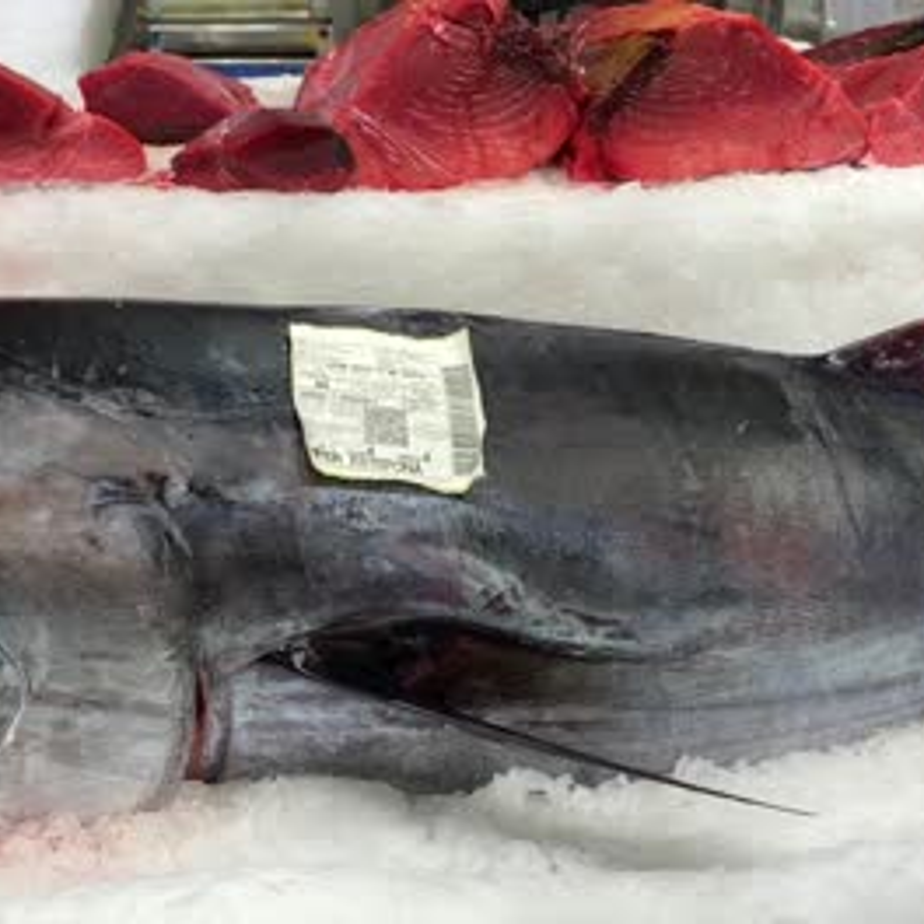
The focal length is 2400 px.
The z-distance from the camera to the white price label near 390,407 is 119 centimetres.
For the white price label near 390,407, the width is 10 centimetres.
